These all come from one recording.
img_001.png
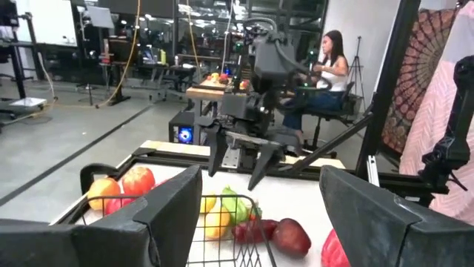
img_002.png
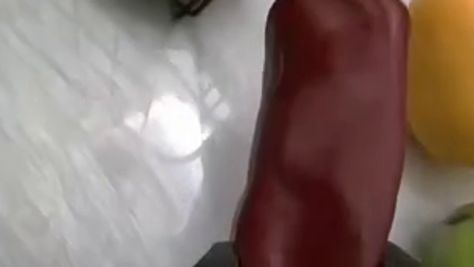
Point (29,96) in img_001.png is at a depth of 359 cm.
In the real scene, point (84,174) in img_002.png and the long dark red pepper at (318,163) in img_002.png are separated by 11 cm, point to point.
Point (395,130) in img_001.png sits 283 cm from the camera.
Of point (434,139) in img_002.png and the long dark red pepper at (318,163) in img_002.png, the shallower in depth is the long dark red pepper at (318,163) in img_002.png.
